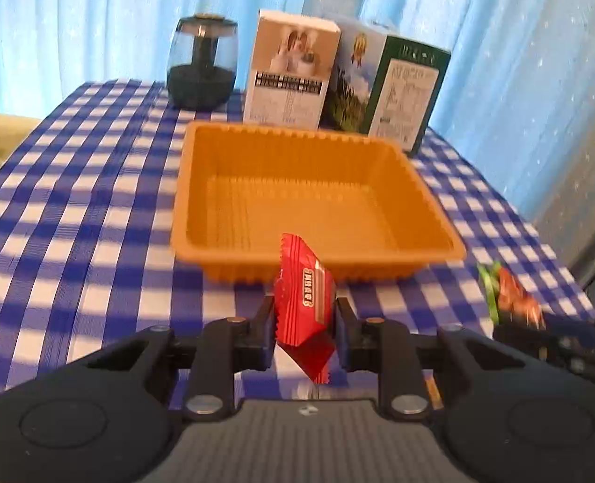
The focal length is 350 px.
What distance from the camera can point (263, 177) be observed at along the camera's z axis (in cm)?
43.5

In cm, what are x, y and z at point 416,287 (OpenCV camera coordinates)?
(12.8, 5.1, 36.0)

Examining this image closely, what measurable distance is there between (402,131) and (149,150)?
39.7 cm

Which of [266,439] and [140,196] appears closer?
[266,439]

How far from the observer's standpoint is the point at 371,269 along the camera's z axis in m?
0.326

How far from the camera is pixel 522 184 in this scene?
0.937 meters

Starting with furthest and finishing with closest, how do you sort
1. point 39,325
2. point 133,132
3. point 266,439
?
point 133,132
point 39,325
point 266,439

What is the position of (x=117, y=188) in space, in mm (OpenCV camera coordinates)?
(-212, -59, 370)

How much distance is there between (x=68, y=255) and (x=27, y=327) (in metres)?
0.089

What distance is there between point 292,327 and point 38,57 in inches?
47.36

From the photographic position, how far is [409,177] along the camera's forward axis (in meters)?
0.402

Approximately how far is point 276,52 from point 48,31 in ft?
2.673

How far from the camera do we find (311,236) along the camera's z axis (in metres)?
0.382

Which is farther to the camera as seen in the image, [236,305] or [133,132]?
[133,132]

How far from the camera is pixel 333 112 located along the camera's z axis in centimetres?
61.1

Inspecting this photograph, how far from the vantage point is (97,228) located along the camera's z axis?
0.324 m

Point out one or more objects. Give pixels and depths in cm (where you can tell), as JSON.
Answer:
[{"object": "green box", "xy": [387, 88], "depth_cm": 48.1}, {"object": "sausage packet", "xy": [510, 293], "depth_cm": 18.1}, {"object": "red snack packet", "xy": [302, 303], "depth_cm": 13.5}, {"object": "orange tray", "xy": [316, 251]}, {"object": "dark glass jar", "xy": [202, 60]}, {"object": "white box", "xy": [288, 69], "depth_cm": 51.6}]

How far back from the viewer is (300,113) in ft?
1.876
